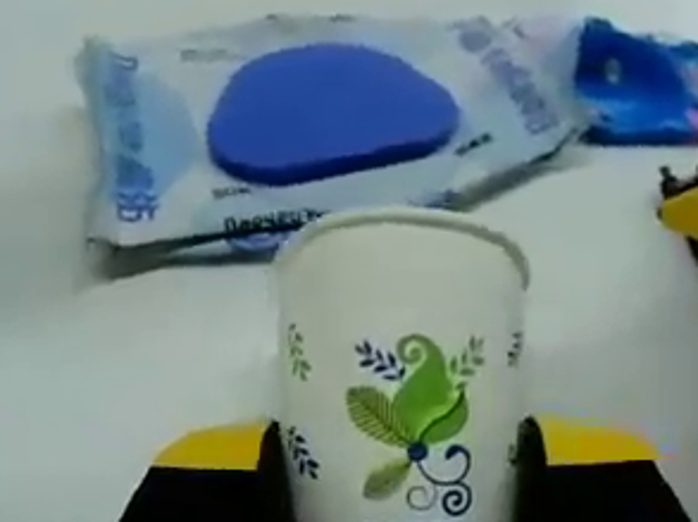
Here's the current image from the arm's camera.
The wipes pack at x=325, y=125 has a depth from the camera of 19.9 cm.
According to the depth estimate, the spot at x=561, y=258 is 19.4 cm from the camera.
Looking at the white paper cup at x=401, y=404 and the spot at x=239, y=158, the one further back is the spot at x=239, y=158.
